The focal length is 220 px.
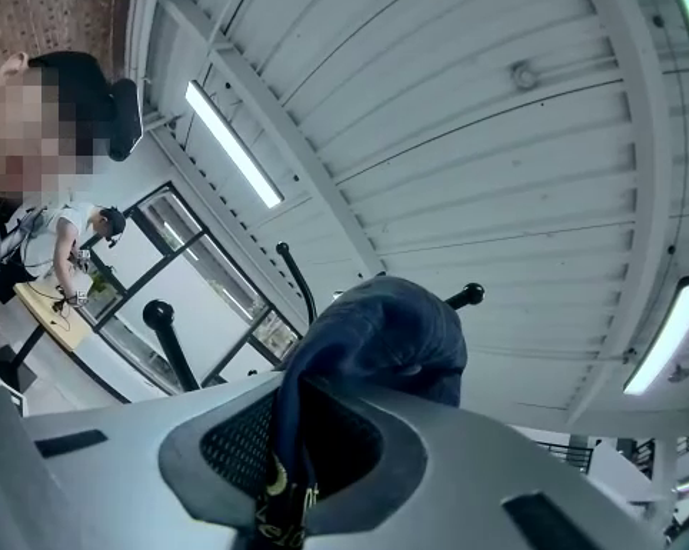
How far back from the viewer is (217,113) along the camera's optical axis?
112.0cm

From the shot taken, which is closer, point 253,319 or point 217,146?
point 217,146

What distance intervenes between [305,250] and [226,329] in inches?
71.95

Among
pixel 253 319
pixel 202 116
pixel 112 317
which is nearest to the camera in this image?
pixel 202 116

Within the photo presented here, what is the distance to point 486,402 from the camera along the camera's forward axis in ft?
8.739

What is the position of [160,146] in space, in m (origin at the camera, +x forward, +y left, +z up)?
(1.962, 2.363, 1.751)

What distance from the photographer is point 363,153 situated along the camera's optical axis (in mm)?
1330

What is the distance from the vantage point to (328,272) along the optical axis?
256.3 cm

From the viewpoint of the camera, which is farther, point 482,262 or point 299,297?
point 299,297

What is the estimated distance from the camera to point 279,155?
1637mm

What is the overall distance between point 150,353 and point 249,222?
2.409 m

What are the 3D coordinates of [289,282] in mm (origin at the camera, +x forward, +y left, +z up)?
(3311, 860, -114)

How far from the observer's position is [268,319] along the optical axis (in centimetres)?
346.0

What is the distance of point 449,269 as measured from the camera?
1.649 metres

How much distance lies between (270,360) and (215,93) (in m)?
3.777

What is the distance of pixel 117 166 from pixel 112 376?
2.892 metres

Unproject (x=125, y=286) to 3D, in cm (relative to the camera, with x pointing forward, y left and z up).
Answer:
(191.2, 278.2, -16.4)

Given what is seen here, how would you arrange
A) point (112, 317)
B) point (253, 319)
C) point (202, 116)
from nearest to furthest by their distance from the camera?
point (202, 116), point (112, 317), point (253, 319)

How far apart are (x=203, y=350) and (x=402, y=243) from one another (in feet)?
9.945

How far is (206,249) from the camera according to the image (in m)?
2.776

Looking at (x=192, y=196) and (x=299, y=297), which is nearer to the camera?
(x=192, y=196)

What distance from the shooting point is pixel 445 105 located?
91.9cm

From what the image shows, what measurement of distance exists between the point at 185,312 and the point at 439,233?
319.5 cm
